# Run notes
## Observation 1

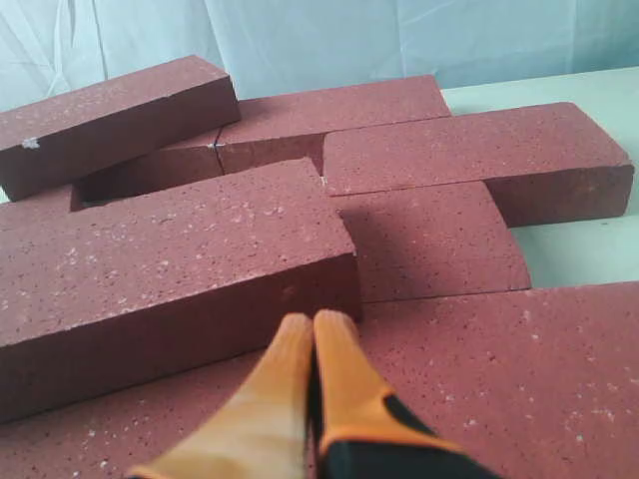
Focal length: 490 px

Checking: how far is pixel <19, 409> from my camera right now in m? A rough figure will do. Approximately 0.26 m.
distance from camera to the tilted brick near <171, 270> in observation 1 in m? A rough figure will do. That's 0.26 m.
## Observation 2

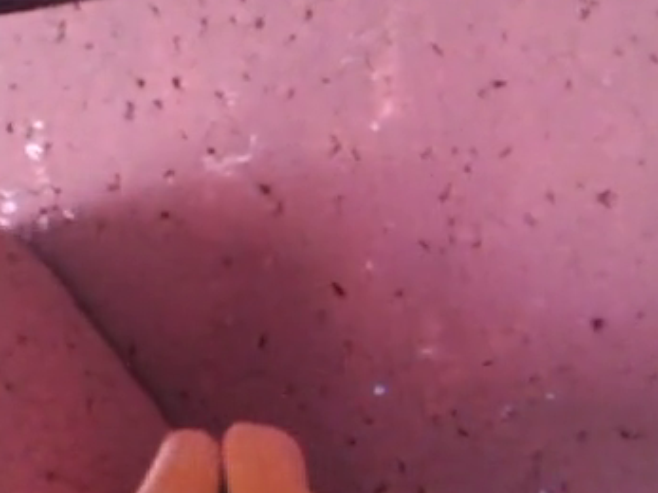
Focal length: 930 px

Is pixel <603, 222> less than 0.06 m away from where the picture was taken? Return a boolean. false
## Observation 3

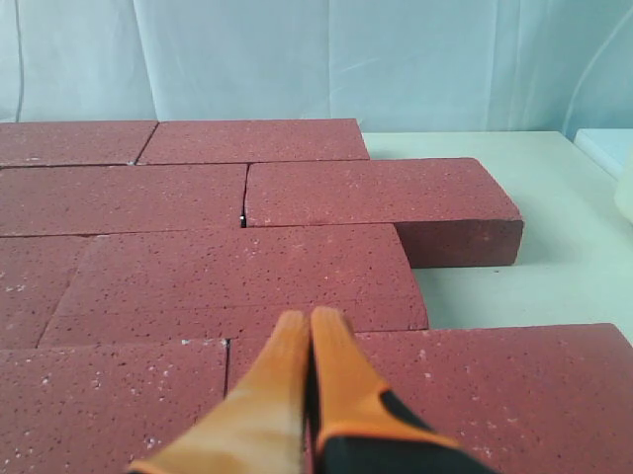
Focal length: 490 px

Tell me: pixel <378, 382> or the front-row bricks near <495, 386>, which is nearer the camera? Should be pixel <378, 382>.
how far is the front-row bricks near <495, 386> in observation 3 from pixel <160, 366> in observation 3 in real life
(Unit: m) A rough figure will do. Best guess: 0.19 m.
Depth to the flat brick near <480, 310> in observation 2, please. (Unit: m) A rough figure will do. 0.14 m.
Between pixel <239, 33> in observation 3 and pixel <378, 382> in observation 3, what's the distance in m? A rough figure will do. They're about 0.63 m apart.
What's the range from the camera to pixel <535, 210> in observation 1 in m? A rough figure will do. It's 0.40 m away.
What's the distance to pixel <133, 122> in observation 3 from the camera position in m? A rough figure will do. The depth is 0.58 m.
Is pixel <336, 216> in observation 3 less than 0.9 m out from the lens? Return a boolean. true
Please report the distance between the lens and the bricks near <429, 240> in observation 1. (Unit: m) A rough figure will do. 0.33 m.
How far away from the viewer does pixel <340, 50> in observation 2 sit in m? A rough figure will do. Depth: 0.14 m.
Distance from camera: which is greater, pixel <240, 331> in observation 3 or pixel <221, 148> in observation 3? It would be pixel <221, 148> in observation 3.
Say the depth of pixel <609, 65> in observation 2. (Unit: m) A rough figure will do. 0.13 m or so.
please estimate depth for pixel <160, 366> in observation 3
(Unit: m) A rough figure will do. 0.28 m from the camera.
